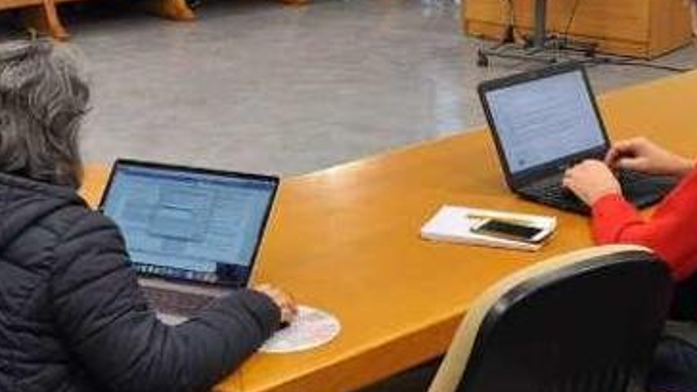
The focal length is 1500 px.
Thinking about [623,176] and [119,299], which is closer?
[119,299]

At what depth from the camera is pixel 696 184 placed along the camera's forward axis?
2433mm

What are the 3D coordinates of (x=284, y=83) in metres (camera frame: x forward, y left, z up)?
(7.14, 0.31, 0.54)

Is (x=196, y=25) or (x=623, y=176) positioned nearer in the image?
(x=623, y=176)

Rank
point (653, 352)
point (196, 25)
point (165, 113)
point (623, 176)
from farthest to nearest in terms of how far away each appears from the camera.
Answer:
point (196, 25) → point (165, 113) → point (623, 176) → point (653, 352)

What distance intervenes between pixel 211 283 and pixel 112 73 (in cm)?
512

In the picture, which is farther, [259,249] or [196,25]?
[196,25]

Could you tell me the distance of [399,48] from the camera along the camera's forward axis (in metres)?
8.00

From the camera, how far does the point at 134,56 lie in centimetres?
787

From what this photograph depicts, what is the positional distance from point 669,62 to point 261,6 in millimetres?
2842

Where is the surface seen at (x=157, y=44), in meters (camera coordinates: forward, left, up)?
(8.17, 1.04, 0.83)

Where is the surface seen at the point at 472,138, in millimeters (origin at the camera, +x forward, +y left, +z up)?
(3448, -284, 132)

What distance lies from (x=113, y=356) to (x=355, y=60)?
19.3 feet

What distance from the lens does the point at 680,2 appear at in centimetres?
796

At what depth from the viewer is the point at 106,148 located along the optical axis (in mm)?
5980

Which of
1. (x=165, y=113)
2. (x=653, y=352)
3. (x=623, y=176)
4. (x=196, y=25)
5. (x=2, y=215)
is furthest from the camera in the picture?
(x=196, y=25)

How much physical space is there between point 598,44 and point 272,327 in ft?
19.5

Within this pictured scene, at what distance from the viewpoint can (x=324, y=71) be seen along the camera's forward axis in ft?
24.3

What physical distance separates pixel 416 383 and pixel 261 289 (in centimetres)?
46

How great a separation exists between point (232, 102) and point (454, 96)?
3.34 ft

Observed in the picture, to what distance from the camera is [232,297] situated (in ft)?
7.25

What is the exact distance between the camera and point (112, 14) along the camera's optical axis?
9.15 m

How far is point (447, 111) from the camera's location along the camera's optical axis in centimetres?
658
